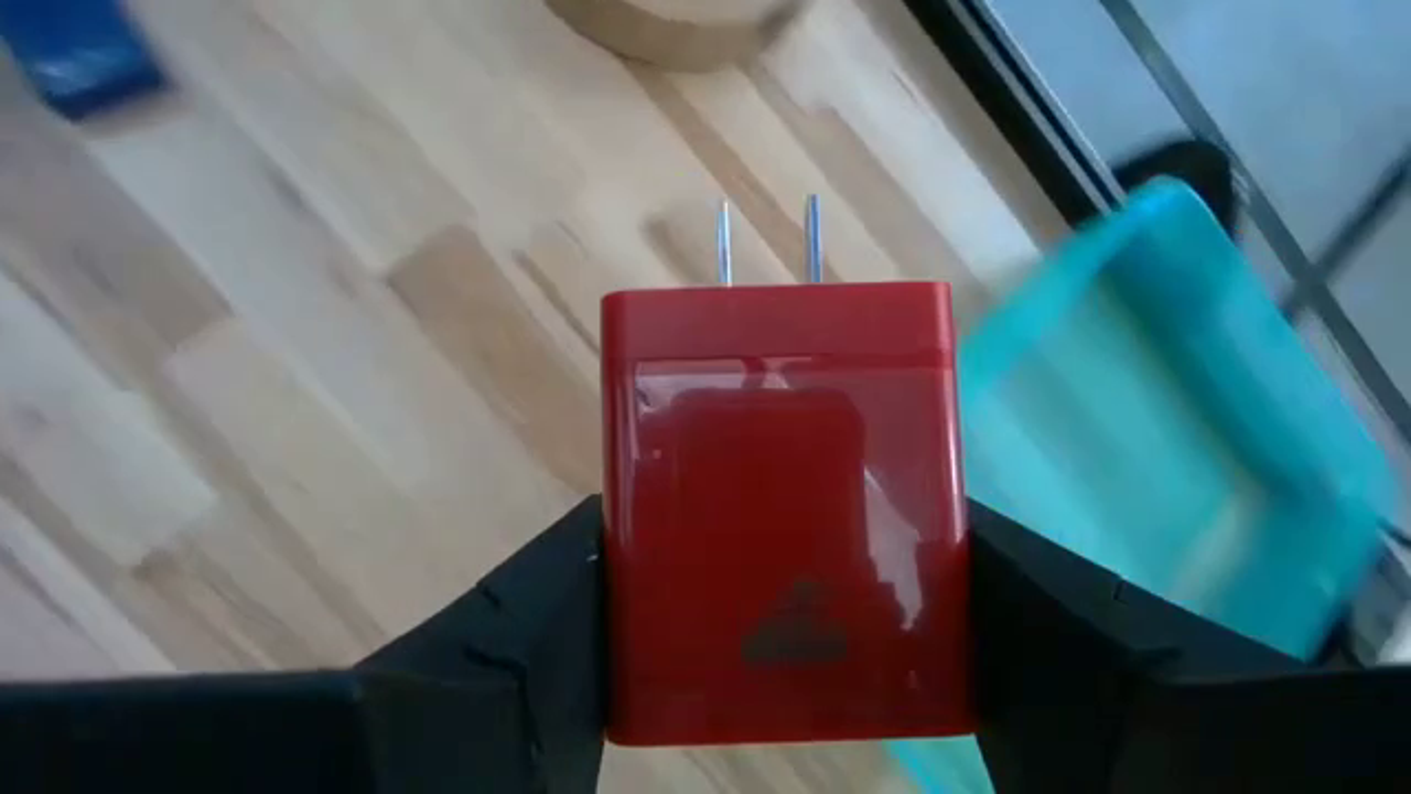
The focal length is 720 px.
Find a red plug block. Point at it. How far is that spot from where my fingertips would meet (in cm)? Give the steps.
Where the fingertips would meet: at (786, 523), depth ≈ 10.9 cm
Red plug block: at (790, 565), depth ≈ 8.3 cm
Ahead = object depth - fingertip depth = 8.3 - 10.9 = -2.6 cm
Right of the fingertips ≈ -0.2 cm
Down from the fingertips ≈ 0.1 cm
Total distance = sqrt(ahead^2 + right^2 + down^2) = sqrt((-2.6)^2 + (-0.2)^2 + 0.1^2) = 2.6 cm
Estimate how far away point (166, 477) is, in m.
0.237
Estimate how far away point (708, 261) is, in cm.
30.4
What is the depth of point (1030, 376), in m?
0.346
